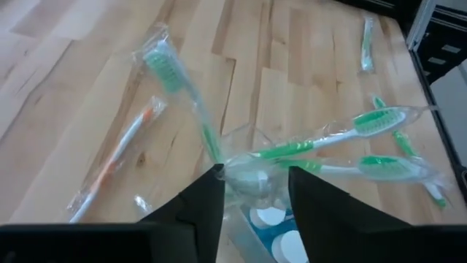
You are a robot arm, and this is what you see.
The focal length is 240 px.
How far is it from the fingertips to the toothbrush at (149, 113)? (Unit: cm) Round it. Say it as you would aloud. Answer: twenty-three centimetres
